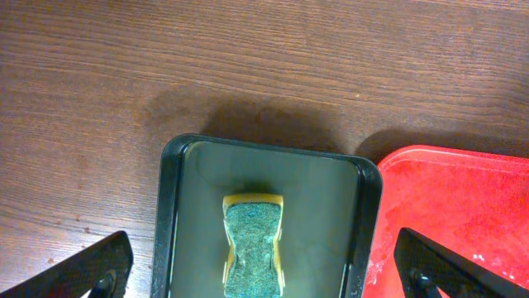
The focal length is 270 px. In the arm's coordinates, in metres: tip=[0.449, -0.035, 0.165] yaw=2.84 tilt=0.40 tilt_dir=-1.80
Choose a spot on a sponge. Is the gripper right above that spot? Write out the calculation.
Sponge: at (252, 277)
Going straight down, the gripper lands at: (269, 174)
Offset right in the image ≈ -0.014 m
Offset up in the image ≈ -0.091 m
Image right, in the arm's axes = (cos(yaw), sin(yaw)) = (cos(2.84), sin(2.84)) = (-0.955, 0.297)
Image up, in the arm's axes = (-sin(yaw), cos(yaw)) = (-0.297, -0.955)
Move = offset right * image right + offset up * image up = -0.014 * (-0.955, 0.297) + (-0.091) * (-0.297, -0.955) = (0.040, 0.083) m
Target = tip + move = (0.449, -0.035) + (0.040, 0.083) = (0.489, 0.048) m
Distance to move = sqrt(0.040^2 + 0.083^2) = 0.092 m
Lined up (within 0.02 m)? 0.092 >= 0.02, so no
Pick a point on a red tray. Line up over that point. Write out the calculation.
Red tray: at (456, 194)
Going straight down, the gripper lands at: (269, 174)
Offset right in the image ≈ 0.186 m
Offset up in the image ≈ -0.019 m
Image right, in the arm's axes = (cos(yaw), sin(yaw)) = (cos(2.84), sin(2.84)) = (-0.955, 0.297)
Image up, in the arm's axes = (-sin(yaw), cos(yaw)) = (-0.297, -0.955)
Move = offset right * image right + offset up * image up = 0.186 * (-0.955, 0.297) + (-0.019) * (-0.297, -0.955) = (-0.172, 0.073) m
Target = tip + move = (0.449, -0.035) + (-0.172, 0.073) = (0.277, 0.038) m
Distance to move = sqrt((-0.172)^2 + 0.073^2) = 0.187 m
Already lined up (within 0.02 m)? 0.187 >= 0.02, so no
